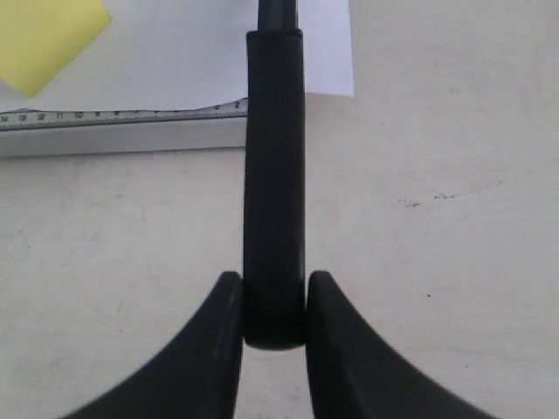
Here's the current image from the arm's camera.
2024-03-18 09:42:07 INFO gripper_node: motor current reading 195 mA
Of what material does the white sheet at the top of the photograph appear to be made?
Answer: The white sheet appears to be made of paper.
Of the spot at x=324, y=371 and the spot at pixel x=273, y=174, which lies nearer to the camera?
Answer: The nearer one is the spot at x=324, y=371.
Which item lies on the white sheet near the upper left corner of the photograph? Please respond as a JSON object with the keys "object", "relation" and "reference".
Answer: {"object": "yellow piece", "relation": "on", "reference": "white sheet"}
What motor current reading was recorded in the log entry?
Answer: The recorded motor current reading was 195 mA.
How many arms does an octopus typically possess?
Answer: Eight arms
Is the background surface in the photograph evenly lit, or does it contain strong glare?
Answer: The background surface is fairly evenly lit, without strong glare.
